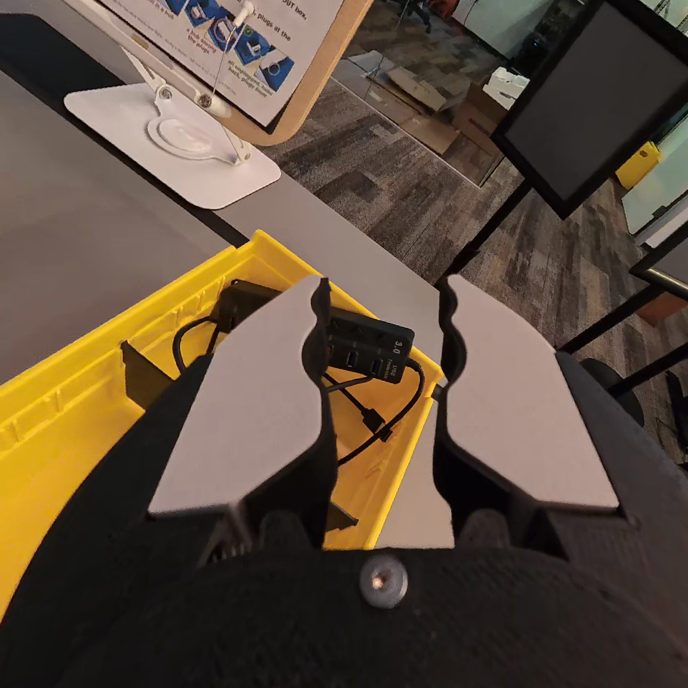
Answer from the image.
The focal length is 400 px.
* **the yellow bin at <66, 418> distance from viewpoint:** 293 mm
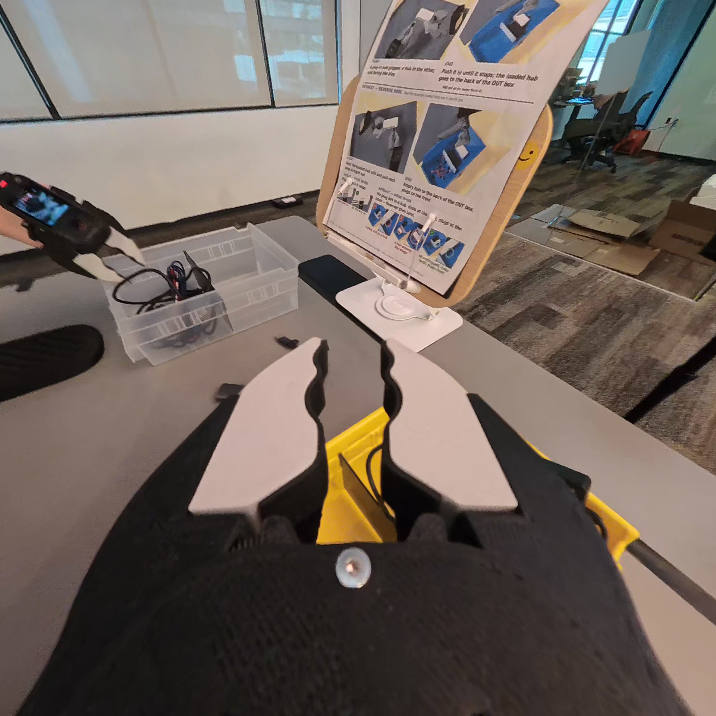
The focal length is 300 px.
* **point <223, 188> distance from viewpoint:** 2698 mm
